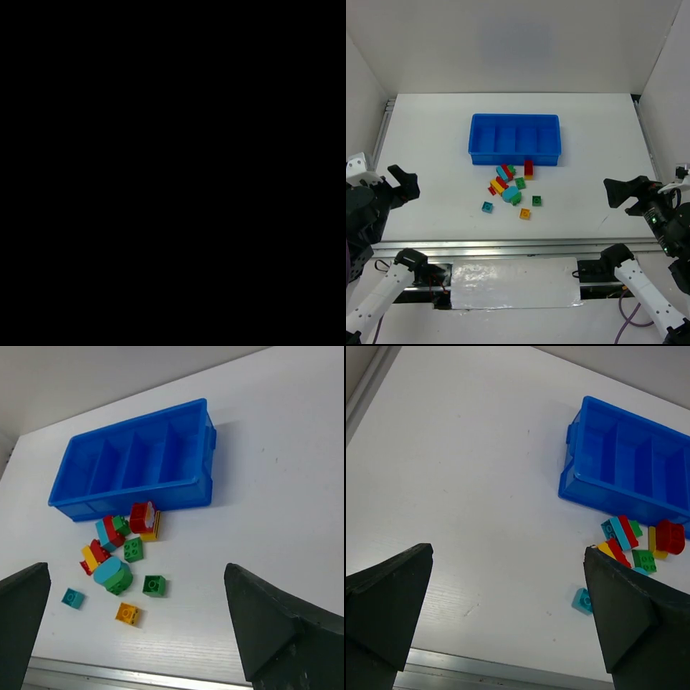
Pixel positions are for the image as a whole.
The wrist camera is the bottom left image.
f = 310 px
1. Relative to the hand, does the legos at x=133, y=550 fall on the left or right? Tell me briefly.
Left, no doubt.
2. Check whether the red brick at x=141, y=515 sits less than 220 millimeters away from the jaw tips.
No.
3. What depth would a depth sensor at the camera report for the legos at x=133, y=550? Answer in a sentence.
The camera is 579 millimeters from the legos at x=133, y=550.
